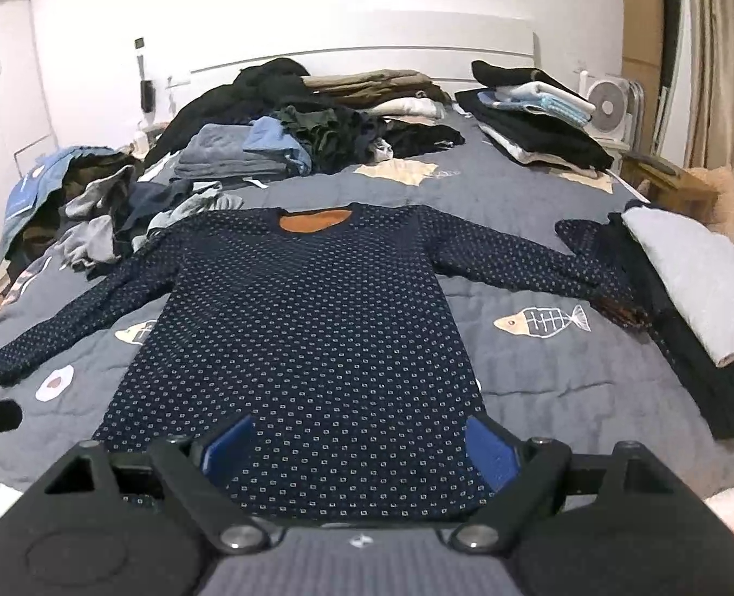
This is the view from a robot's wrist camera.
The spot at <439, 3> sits 59.8 inches from the camera.
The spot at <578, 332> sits 18.6 inches from the camera.
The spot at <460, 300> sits 21.8 inches from the camera.
